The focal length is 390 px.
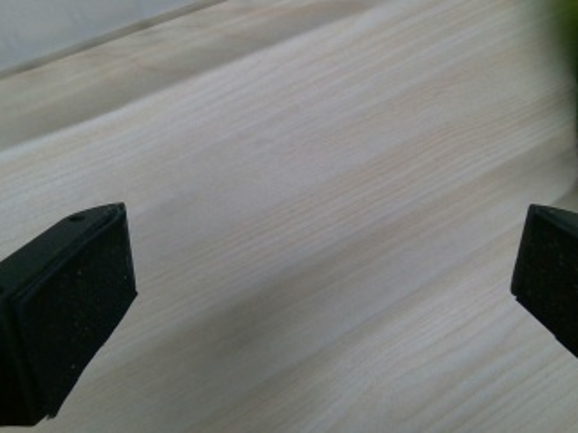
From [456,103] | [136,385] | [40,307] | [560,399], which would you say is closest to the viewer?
[40,307]

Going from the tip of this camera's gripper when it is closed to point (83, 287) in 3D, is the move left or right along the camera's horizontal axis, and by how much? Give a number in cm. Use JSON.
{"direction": "left", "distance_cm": 5.0}

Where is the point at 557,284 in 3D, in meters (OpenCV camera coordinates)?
(0.056, 0.014, 0.081)

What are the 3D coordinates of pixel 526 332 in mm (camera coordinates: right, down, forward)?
(101, 49, 164)

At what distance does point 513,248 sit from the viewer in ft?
0.572

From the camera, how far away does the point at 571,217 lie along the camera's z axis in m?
0.081

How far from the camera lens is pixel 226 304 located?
5.78 inches

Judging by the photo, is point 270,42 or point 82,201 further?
point 270,42

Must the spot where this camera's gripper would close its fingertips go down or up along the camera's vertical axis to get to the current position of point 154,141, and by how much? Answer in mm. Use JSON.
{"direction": "up", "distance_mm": 37}

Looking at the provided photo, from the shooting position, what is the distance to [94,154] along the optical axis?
0.154 metres

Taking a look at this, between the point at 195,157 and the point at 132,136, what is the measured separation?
0.088 feet

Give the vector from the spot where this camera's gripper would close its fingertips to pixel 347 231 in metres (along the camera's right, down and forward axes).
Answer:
(0.013, 0.000, 0.051)

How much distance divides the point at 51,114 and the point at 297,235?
11.0cm

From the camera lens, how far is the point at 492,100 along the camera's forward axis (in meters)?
0.196

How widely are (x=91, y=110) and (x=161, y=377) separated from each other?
108 mm

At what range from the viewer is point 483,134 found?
18.9 cm

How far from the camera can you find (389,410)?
145 millimetres

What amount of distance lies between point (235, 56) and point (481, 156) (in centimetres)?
12.4

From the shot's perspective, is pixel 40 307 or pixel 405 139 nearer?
pixel 40 307

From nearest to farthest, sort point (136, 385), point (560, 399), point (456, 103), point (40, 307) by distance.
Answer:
point (40, 307) < point (136, 385) < point (560, 399) < point (456, 103)

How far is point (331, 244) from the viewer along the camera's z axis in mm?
161

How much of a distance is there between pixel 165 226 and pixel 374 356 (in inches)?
3.75

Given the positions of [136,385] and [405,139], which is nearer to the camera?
[136,385]

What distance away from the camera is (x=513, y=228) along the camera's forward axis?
0.177 metres

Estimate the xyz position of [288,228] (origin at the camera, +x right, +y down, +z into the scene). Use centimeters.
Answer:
(0.0, 0.5, 15.9)

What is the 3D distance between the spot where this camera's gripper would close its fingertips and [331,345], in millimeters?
56
